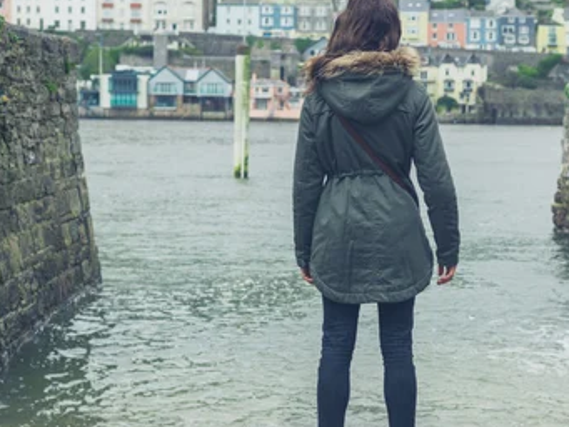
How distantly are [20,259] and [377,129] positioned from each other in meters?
6.62

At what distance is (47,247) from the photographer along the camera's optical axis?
13.3 meters

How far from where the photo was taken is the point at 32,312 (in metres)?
12.4

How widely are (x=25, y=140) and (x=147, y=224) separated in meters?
16.3

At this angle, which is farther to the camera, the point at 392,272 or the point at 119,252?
the point at 119,252

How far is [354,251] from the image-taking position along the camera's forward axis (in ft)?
19.2

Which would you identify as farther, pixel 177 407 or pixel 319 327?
pixel 319 327

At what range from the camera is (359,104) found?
232 inches

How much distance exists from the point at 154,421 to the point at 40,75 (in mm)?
5060

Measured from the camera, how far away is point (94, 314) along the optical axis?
48.1 feet

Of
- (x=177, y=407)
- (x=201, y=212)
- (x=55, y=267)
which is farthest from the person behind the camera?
(x=201, y=212)

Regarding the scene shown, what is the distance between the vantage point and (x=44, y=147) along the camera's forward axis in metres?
13.5

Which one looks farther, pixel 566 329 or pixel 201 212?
pixel 201 212

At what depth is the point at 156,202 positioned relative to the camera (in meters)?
36.4

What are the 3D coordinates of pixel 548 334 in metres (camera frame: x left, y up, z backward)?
(-2.74, -1.26, -14.15)

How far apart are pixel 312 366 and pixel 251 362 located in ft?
1.83

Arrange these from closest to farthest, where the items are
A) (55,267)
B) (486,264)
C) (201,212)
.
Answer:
(55,267)
(486,264)
(201,212)

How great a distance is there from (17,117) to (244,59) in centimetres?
3556

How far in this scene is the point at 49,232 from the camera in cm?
1337

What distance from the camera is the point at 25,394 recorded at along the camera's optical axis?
1045 centimetres

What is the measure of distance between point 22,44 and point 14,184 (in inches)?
60.0

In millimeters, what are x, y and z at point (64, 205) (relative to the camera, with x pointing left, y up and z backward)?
(2262, 77, -14251)

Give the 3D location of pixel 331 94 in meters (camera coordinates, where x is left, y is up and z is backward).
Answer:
(-0.20, 0.52, -5.96)
